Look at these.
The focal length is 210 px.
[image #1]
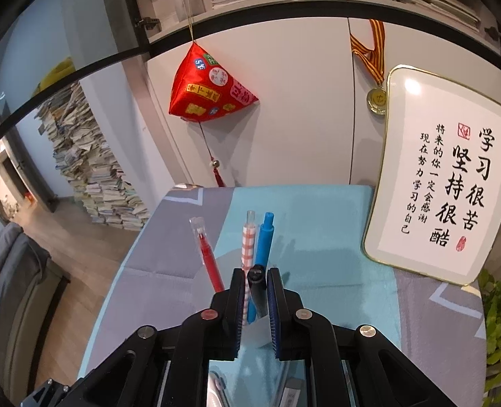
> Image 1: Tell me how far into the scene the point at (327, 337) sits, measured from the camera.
60mm
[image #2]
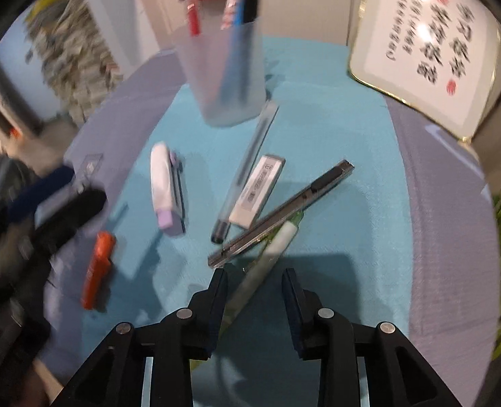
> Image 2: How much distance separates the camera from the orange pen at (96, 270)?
127mm
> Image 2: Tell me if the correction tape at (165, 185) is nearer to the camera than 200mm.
Yes
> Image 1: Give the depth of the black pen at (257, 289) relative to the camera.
111mm
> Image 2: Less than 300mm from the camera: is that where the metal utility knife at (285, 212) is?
Yes
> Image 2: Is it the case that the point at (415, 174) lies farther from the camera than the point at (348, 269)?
Yes
